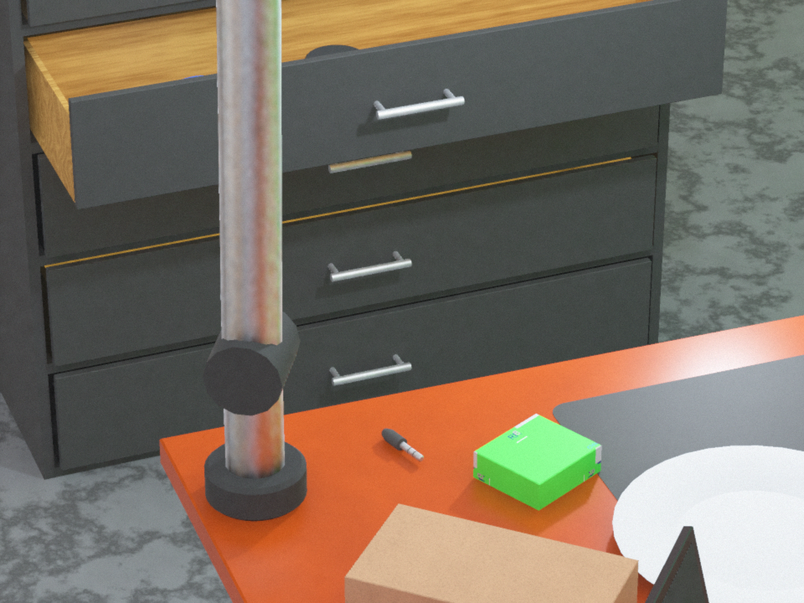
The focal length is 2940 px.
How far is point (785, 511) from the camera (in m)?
2.610
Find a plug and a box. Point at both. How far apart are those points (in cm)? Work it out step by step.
Plug: at (399, 443), depth ≈ 269.8 cm
Box: at (537, 461), depth ≈ 263.4 cm
Offset in the image plane ≈ 12.4 cm
Depth offset = 269.8 - 263.4 = 6.4 cm
Distance = √(offset in the image plane² + depth offset²) = √(12.4² + 6.4²) = 14.0 cm
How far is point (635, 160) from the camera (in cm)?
406.5
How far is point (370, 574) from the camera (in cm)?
244.3
